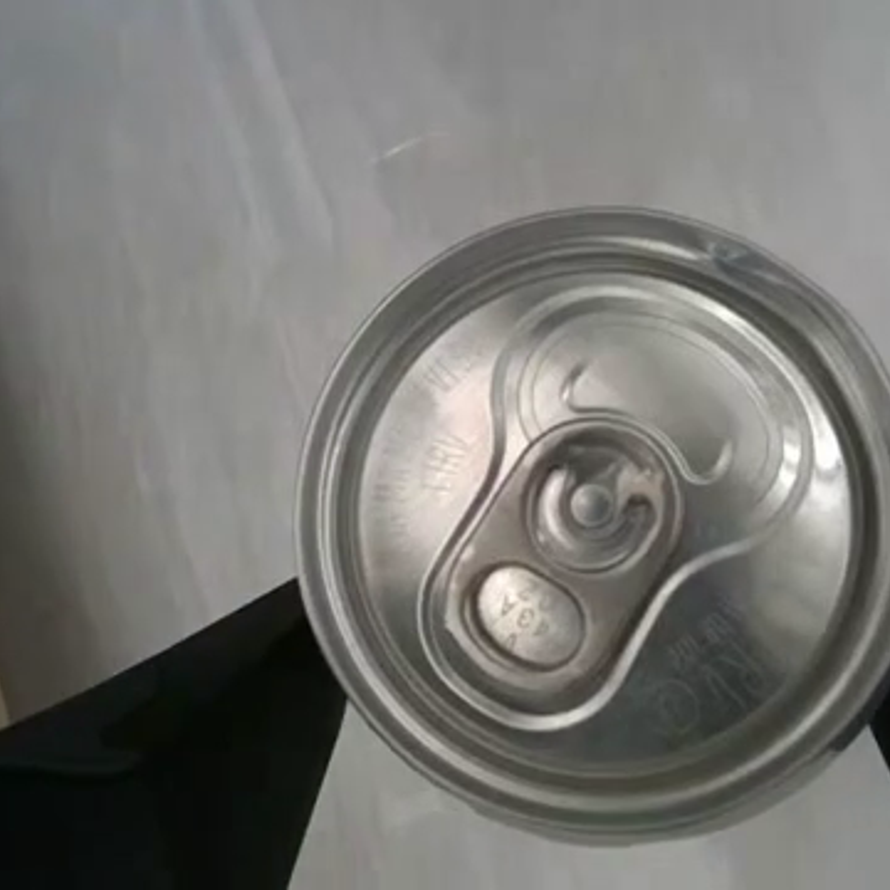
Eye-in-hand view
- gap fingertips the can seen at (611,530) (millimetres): 32
